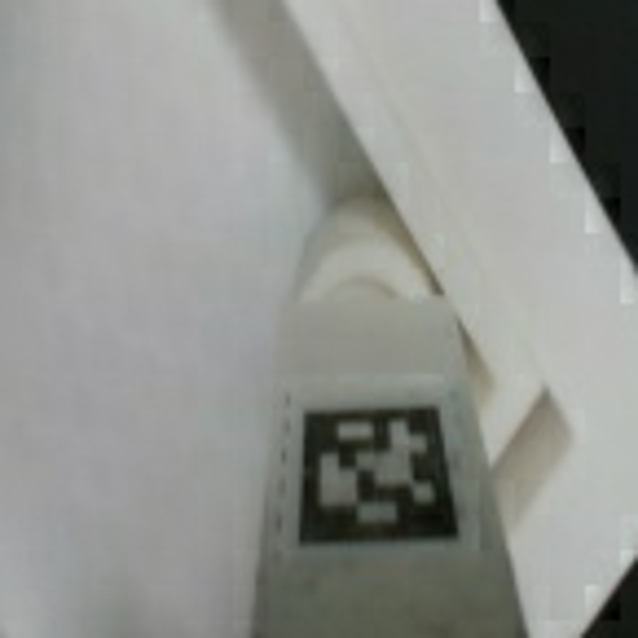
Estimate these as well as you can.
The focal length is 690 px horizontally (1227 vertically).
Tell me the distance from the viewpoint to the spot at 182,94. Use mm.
160
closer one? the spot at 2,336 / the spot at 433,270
spot at 433,270
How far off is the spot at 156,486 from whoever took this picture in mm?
177
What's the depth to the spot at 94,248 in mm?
168
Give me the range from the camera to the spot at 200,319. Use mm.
169
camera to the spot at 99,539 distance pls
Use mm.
181
